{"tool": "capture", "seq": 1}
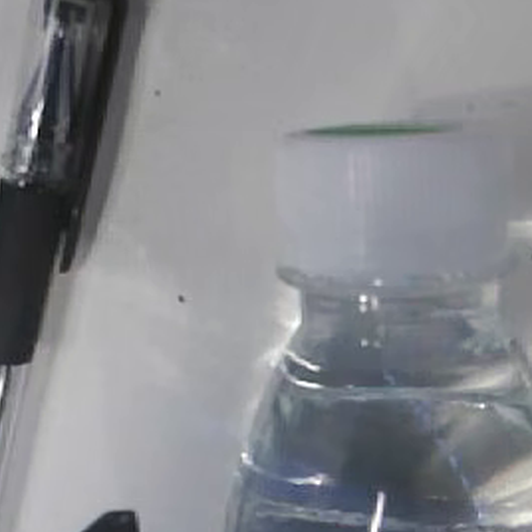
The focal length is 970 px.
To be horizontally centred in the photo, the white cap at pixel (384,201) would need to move left.
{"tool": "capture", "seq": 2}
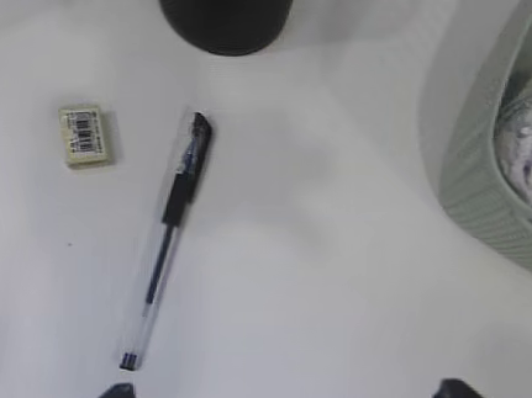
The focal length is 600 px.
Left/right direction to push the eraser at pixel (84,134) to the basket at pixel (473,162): right.
